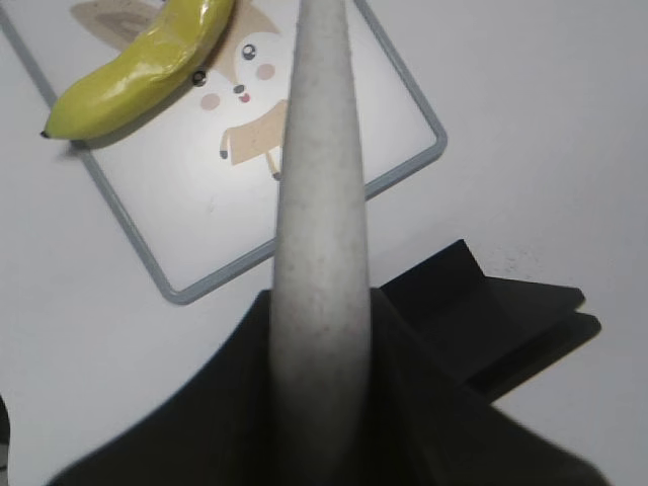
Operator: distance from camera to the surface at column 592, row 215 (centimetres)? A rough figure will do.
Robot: 35 cm
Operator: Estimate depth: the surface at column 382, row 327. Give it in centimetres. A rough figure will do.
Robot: 10 cm
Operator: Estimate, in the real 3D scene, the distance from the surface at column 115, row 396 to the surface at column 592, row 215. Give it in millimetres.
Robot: 348 mm
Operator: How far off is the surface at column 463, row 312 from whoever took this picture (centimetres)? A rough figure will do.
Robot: 30 cm
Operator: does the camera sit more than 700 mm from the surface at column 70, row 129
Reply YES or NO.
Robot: NO
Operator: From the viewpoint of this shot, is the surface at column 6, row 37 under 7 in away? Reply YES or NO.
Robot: NO
